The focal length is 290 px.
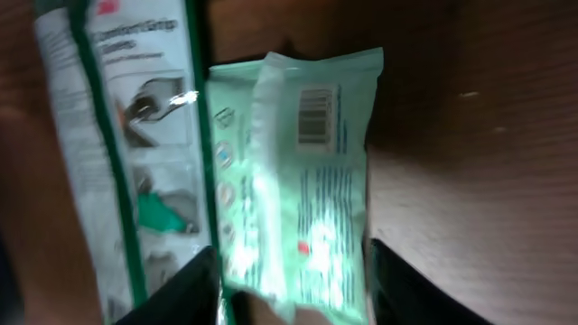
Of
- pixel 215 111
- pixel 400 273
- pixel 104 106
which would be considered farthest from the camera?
pixel 104 106

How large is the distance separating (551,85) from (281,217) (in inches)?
4.54

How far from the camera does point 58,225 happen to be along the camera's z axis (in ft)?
0.769

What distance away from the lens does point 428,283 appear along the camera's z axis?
0.066 m

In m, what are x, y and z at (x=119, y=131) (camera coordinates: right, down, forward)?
(-0.093, -0.017, 0.163)

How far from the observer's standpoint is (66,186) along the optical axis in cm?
22.0

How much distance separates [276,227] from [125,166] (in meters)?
0.098

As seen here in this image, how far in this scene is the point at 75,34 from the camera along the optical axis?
0.163 metres

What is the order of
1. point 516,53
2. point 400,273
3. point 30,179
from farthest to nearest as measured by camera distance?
1. point 30,179
2. point 516,53
3. point 400,273

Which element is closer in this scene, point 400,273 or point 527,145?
point 400,273

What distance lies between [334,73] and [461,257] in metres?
0.099

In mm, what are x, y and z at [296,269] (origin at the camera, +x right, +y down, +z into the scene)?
(5, 50, 134)

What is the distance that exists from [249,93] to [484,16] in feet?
0.317

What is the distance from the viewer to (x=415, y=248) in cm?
13.7

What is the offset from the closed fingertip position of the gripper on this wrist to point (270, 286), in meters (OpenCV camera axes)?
(-0.007, 0.026, 0.046)

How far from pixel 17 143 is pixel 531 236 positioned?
337mm

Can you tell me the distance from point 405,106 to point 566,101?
2.17 inches

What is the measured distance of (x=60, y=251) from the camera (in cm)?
24.1

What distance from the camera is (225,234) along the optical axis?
5.71 inches

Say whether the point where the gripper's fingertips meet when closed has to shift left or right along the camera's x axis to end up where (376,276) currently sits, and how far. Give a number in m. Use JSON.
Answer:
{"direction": "right", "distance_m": 0.025}

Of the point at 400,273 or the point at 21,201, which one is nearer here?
the point at 400,273

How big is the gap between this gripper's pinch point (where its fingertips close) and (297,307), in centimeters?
6.1

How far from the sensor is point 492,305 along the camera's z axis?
0.130 m

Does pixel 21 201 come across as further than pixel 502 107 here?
Yes

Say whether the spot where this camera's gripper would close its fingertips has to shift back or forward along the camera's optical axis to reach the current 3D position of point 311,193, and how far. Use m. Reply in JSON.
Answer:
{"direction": "forward", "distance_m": 0.029}

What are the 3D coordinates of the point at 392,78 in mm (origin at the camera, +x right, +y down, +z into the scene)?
(45, -35, 125)

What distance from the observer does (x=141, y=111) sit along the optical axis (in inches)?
5.98
